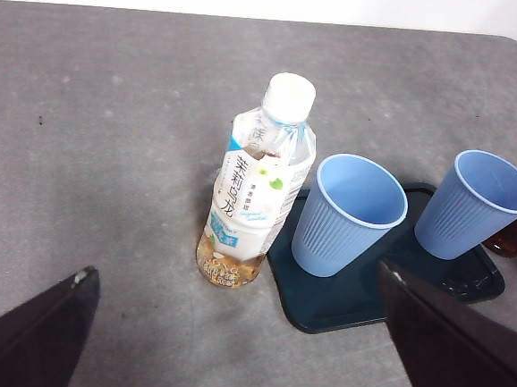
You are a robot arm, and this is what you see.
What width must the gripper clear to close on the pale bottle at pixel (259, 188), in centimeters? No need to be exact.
6 centimeters.
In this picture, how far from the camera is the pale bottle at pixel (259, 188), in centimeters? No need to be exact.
28 centimeters.
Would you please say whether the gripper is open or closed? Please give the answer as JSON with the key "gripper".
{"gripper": "open"}
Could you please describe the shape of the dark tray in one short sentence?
The dark tray is rectangular with rounded corners.
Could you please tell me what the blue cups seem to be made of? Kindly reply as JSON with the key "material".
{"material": "plastic"}
